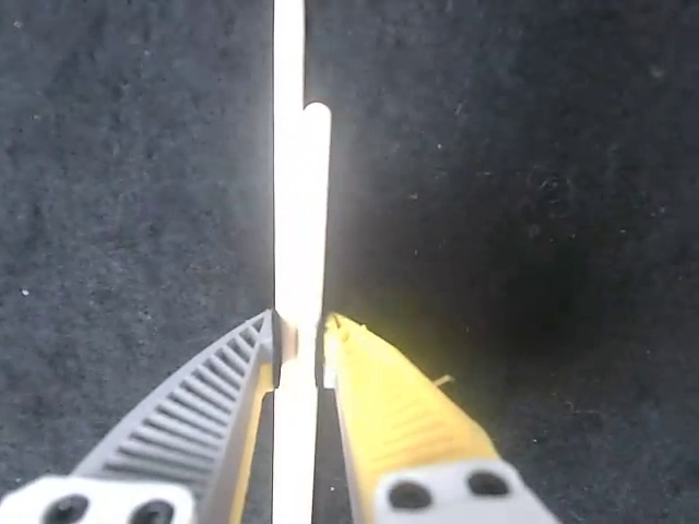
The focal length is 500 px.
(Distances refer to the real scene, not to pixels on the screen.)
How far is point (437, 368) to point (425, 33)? 0.074 metres
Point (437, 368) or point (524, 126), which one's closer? point (524, 126)
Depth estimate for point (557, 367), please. 0.118 metres
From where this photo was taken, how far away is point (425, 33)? 0.091 metres
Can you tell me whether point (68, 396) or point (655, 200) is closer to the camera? point (655, 200)
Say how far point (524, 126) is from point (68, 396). 0.127 metres
